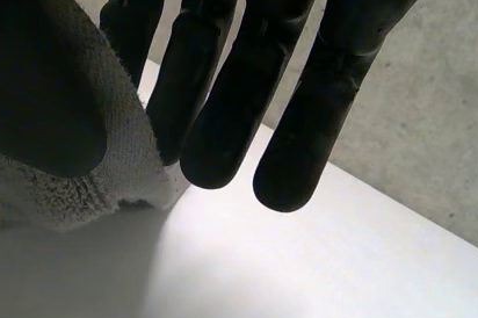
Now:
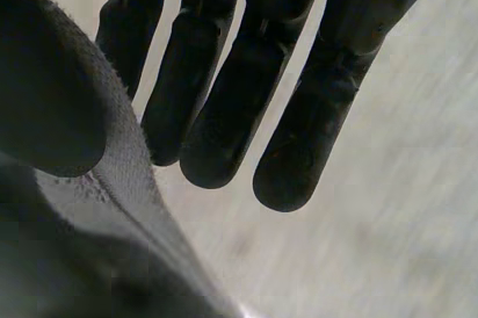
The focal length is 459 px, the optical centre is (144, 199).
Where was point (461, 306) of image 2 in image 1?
out of view
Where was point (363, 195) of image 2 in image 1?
[474, 44]
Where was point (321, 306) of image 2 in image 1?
[419, 158]
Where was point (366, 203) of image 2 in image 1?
[476, 52]
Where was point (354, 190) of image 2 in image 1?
[464, 40]
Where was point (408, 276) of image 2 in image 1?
out of view
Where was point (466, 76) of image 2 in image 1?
out of view
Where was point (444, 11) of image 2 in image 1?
out of view
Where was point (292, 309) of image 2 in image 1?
[389, 162]
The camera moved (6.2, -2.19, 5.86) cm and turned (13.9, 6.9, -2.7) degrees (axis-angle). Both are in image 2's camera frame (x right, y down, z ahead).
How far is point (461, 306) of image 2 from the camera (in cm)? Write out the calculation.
In image 1: out of view, so can't triangulate
Depth by eye ≈ 48.1 cm
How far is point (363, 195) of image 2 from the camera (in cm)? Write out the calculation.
In image 1: (474, 44)
Lens distortion: too large to triangulate
Depth by eye ≈ 52.4 cm
